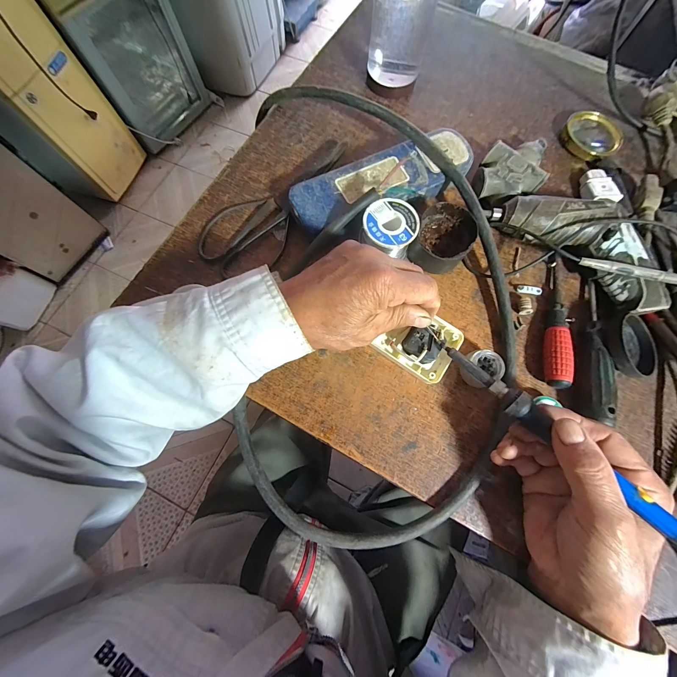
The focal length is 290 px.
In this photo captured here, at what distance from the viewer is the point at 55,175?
3.651ft

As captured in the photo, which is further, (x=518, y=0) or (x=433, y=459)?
(x=518, y=0)

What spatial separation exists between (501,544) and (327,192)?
362 millimetres

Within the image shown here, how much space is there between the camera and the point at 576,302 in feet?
0.99

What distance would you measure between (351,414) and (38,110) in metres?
1.29

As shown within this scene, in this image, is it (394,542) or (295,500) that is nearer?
(394,542)

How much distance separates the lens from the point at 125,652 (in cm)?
18.0

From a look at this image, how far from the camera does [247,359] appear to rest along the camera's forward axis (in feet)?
0.70

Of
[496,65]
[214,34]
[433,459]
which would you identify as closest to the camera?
[433,459]

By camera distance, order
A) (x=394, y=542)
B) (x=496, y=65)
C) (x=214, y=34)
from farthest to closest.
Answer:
(x=214, y=34) → (x=496, y=65) → (x=394, y=542)

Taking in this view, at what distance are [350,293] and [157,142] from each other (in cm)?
155.3

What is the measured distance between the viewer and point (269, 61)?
1.40 metres

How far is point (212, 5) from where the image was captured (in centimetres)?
110.7

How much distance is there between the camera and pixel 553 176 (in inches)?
13.52

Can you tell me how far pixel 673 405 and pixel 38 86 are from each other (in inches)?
59.85

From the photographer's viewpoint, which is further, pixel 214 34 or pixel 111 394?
pixel 214 34

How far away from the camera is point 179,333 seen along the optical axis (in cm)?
20.2

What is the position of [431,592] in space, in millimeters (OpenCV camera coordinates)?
(150, 411, 463)

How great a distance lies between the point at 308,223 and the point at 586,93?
425mm

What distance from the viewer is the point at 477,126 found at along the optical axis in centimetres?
36.0

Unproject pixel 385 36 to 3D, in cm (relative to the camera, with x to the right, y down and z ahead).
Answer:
(5.1, -32.9, 31.2)

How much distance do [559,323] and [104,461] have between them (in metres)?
0.43

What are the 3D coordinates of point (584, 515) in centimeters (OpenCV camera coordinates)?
(15.8, 11.4, 18.4)
